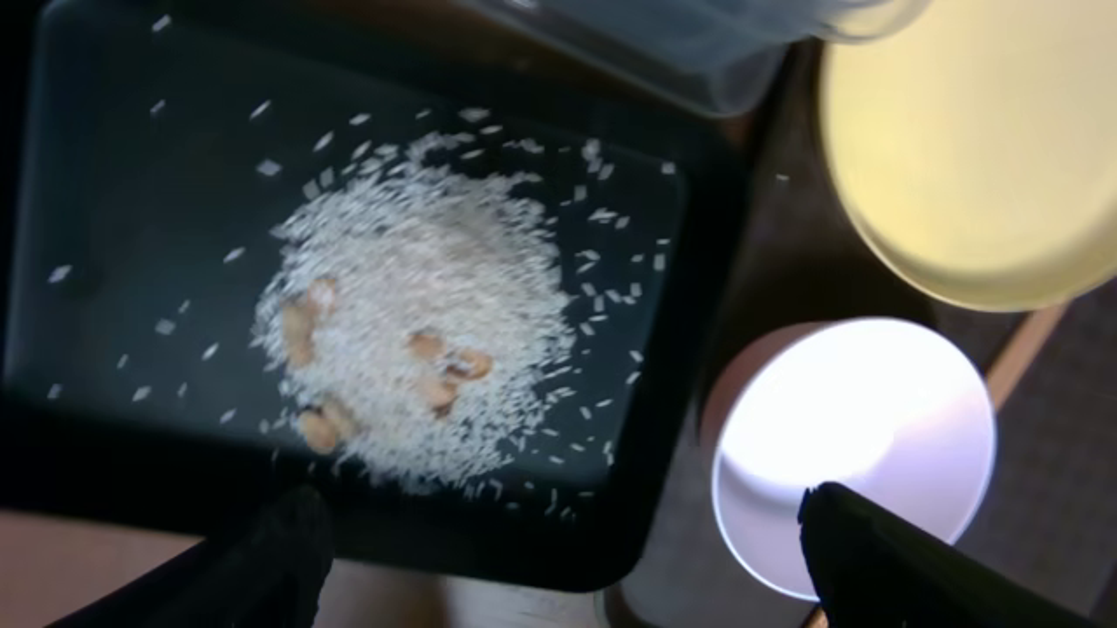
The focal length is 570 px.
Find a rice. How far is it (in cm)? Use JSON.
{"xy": [424, 241], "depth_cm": 22.6}
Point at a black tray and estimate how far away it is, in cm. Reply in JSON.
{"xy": [145, 194], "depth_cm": 21.4}
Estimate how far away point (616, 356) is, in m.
0.25
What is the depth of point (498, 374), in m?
0.24
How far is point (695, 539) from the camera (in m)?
0.27
